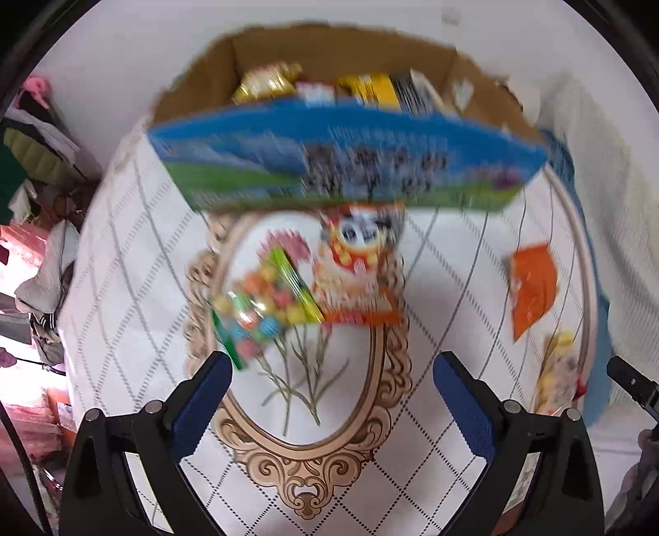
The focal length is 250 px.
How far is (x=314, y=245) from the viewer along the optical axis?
0.697 ft

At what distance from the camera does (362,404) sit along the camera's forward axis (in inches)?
7.17

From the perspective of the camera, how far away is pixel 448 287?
0.678 ft

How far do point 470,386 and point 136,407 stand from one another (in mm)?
262

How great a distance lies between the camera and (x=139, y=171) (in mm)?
230

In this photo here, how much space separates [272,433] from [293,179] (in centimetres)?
19.5

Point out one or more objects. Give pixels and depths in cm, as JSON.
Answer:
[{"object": "bench", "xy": [124, 256], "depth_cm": 20.1}]

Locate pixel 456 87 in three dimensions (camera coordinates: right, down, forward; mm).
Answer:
(184, -272, 247)

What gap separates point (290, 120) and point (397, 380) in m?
0.20

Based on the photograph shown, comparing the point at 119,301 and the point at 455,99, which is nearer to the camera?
the point at 119,301

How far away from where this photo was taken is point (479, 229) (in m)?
0.22

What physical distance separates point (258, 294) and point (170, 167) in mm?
121

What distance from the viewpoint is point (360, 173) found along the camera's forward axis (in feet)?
0.54

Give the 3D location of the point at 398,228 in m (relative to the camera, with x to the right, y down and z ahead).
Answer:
(0.064, -0.046, 0.218)

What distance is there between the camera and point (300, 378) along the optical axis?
186 mm

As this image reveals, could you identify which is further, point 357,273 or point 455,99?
point 455,99

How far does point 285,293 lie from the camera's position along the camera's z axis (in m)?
0.20

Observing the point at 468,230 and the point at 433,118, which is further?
the point at 468,230
